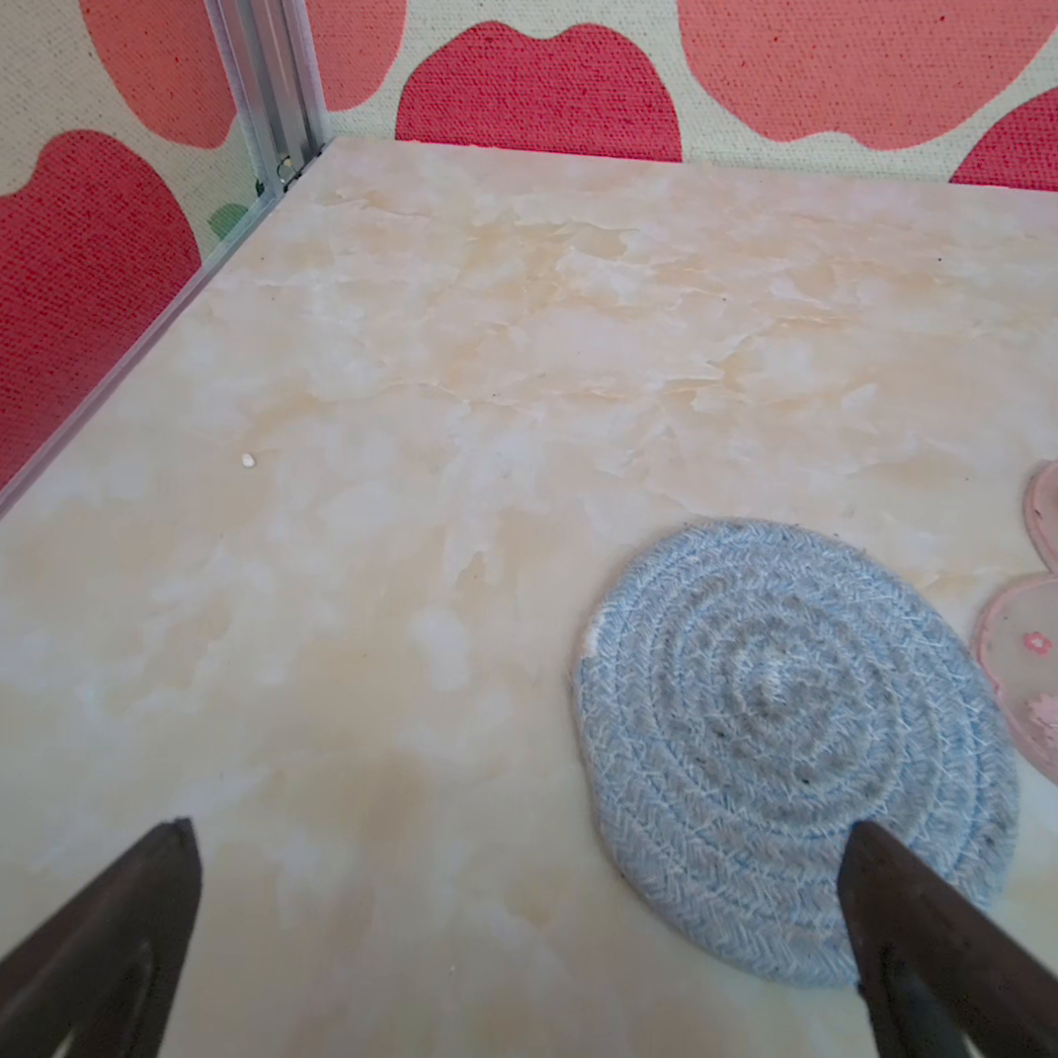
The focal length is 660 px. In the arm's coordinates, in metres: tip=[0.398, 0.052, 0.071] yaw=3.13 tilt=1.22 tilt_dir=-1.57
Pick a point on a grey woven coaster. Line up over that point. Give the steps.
Grey woven coaster: at (782, 697)
Spot straight below the gripper: (524, 951)
Offset right in the picture ~ 0.067 m
Offset up in the picture ~ 0.049 m
Picture right, in the arm's axes = (cos(yaw), sin(yaw)) = (cos(3.13), sin(3.13)) = (-1.000, 0.012)
Picture up, in the arm's axes = (-sin(yaw), cos(yaw)) = (-0.012, -1.000)
Move = offset right * picture right + offset up * picture up = 0.067 * (-1.000, 0.012) + 0.049 * (-0.012, -1.000) = (-0.068, -0.048) m
New position = tip + move = (0.398, 0.052) + (-0.068, -0.048) = (0.330, 0.004) m
Length of the move = sqrt((-0.068)**2 + (-0.048)**2) = 0.083 m
Lined up before moving (within 0.02 m)? 0.083 >= 0.02, so no
